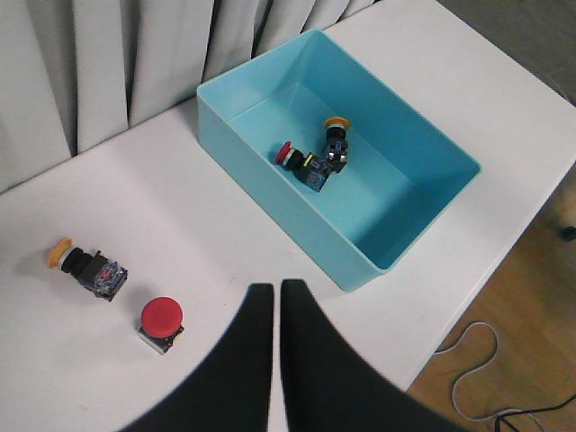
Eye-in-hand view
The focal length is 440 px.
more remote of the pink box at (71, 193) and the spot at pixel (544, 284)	Not in frame.
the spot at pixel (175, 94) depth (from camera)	0.609 m.
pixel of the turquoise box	(253, 162)
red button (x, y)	(160, 317)
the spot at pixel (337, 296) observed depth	0.550 m.
